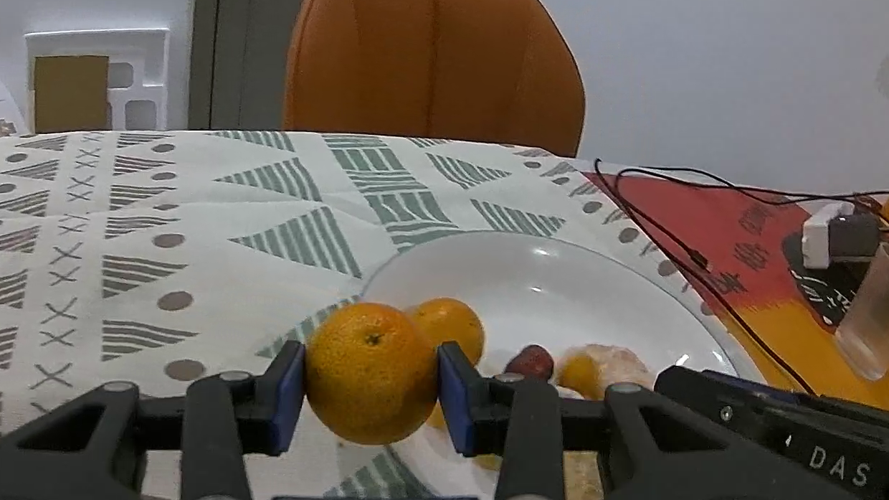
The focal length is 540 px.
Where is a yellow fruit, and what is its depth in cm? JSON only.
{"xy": [370, 368], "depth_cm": 12.7}
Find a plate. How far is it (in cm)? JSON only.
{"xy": [561, 297], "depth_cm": 29.7}
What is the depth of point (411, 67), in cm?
72.8
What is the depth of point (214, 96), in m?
1.60
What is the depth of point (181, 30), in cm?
145.7
